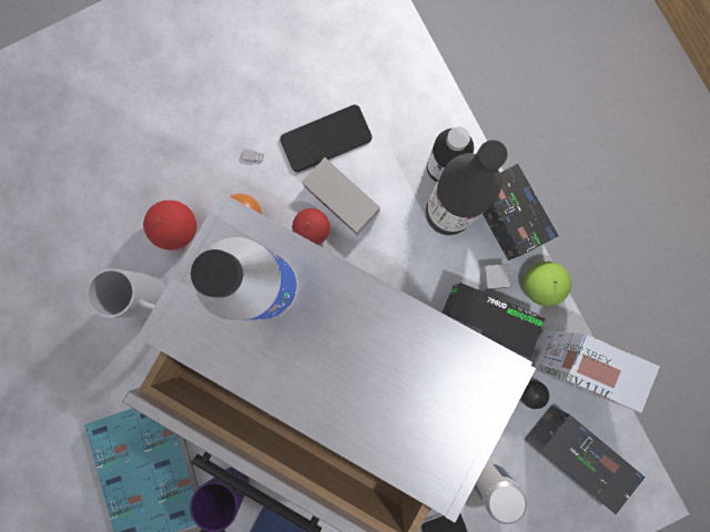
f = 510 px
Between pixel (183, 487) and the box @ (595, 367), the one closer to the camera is the box @ (595, 367).
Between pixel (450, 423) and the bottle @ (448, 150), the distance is 397 mm.
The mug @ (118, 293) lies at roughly 798 mm from the camera.
